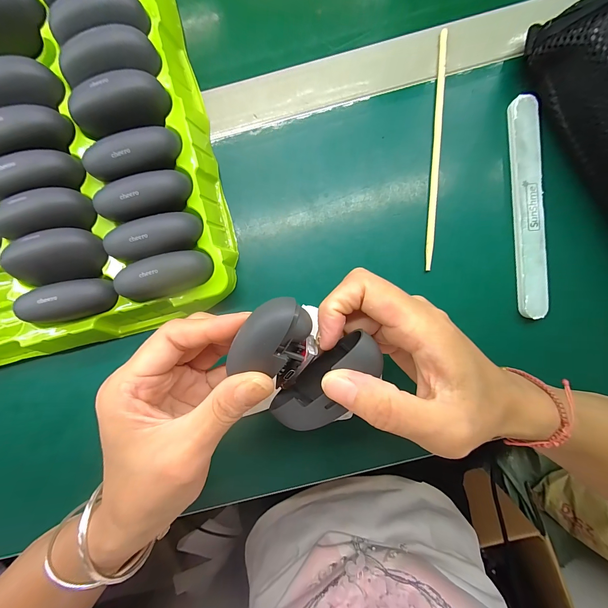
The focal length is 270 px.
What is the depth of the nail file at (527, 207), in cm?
21.9
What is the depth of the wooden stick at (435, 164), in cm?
22.2
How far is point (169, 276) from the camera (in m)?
0.18
